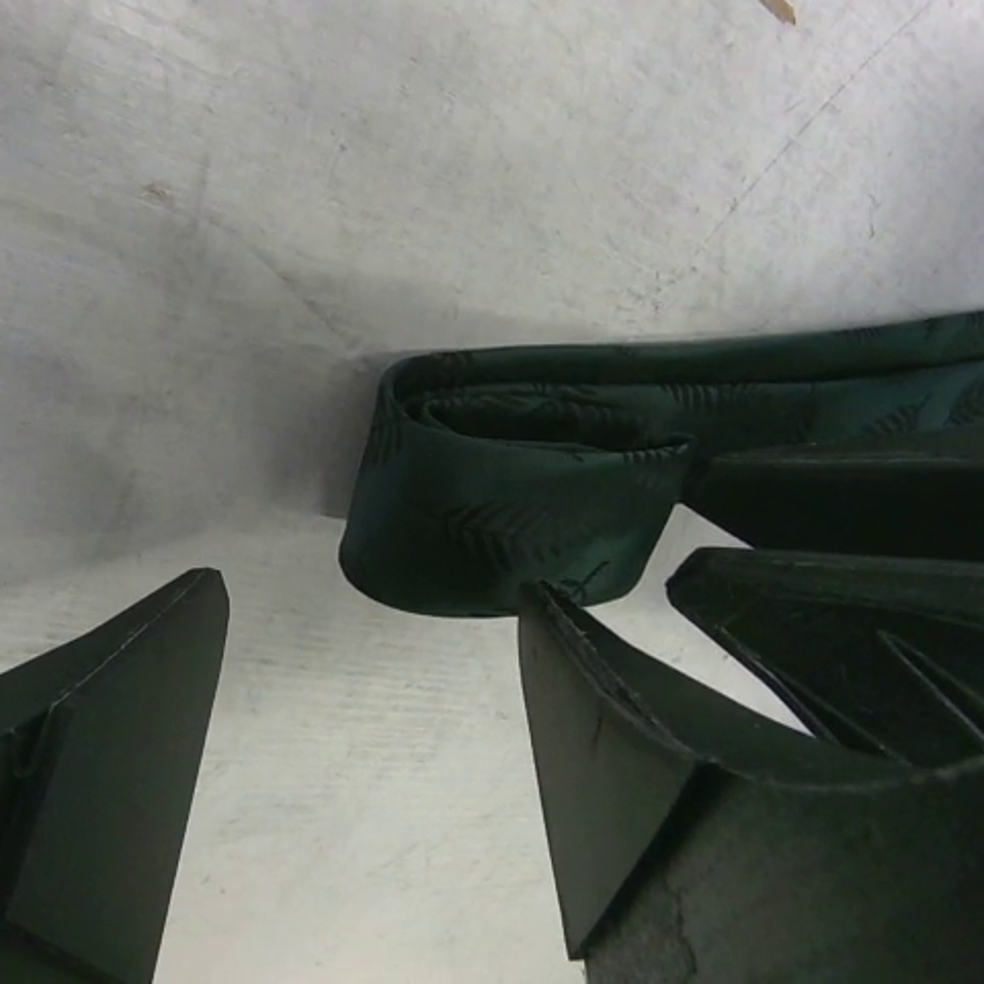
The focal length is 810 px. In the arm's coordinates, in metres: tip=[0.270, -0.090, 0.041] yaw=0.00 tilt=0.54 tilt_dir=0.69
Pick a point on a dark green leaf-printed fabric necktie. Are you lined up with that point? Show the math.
Dark green leaf-printed fabric necktie: at (534, 462)
Spot straight below the gripper: (353, 571)
Offset right in the picture ≈ 0.031 m
Offset up in the picture ≈ 0.024 m
Picture right, in the arm's axes = (cos(yaw), sin(yaw)) = (cos(0.00), sin(0.00)) = (1.000, 0.000)
Picture up, in the arm's axes = (-sin(yaw), cos(yaw)) = (0.000, 1.000)
Move = offset right × picture right + offset up × picture up = 0.031 × (1.000, 0.000) + 0.024 × (0.000, 1.000) = (0.031, 0.024) m
New position = tip + move = (0.270, -0.090) + (0.031, 0.024) = (0.301, -0.066) m
Distance to move = √(0.031² + 0.024²) = 0.039 m
Lined up (within 0.02 m)? 0.039 ≥ 0.02, so no
